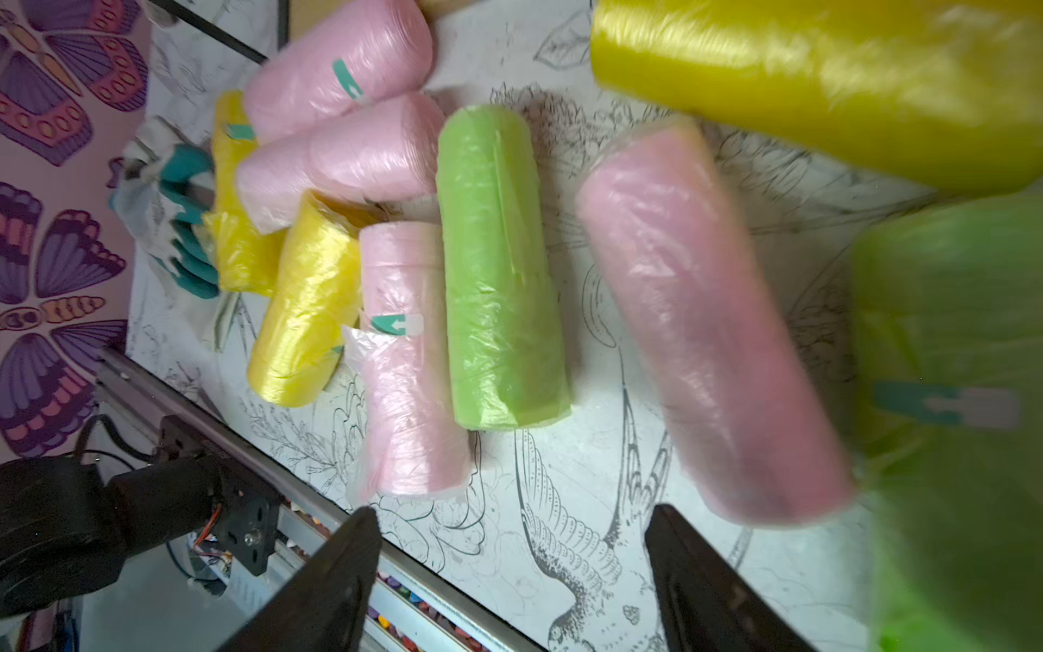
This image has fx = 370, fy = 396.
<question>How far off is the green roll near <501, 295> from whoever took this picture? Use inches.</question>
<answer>roughly 6.4 inches</answer>
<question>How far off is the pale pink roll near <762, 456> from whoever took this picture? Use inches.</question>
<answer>roughly 4.7 inches</answer>
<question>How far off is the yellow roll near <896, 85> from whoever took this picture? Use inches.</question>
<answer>roughly 4.1 inches</answer>
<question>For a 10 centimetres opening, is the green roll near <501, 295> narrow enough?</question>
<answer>yep</answer>
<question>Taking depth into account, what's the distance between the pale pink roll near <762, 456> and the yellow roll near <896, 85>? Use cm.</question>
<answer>roughly 10.8 centimetres</answer>
